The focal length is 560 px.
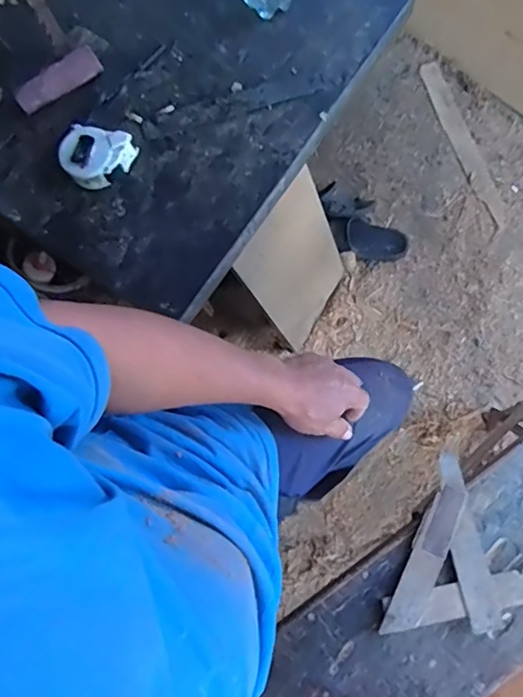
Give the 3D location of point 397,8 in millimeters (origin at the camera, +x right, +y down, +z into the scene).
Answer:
(160, -395, 655)

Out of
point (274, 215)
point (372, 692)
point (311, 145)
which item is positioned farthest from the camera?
point (274, 215)

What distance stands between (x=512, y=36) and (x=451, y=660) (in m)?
1.510

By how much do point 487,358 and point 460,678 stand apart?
2.703ft

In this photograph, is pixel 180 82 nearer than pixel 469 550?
Yes

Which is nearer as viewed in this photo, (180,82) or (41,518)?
(41,518)

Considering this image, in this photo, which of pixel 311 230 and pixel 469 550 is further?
pixel 311 230

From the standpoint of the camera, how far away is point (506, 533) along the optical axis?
0.860 m

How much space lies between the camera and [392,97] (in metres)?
1.614

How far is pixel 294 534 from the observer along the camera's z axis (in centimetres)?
134.7

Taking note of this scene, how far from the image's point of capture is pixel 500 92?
5.192ft

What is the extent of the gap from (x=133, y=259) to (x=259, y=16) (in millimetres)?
326

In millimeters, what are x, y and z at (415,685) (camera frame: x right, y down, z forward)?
(234, 512, 818)

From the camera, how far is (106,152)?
0.618m

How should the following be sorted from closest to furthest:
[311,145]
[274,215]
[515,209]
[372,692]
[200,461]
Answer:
[200,461]
[311,145]
[372,692]
[274,215]
[515,209]

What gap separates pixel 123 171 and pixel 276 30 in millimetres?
247

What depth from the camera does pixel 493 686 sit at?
803 mm

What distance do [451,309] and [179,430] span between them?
1.117m

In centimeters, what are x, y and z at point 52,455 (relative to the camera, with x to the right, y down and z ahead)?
(-7.5, 3.9, 20.5)

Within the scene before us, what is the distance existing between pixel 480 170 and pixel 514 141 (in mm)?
144

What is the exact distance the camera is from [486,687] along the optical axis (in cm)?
80.6

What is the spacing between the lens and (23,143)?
2.214 ft

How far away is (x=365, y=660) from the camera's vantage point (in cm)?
83.8
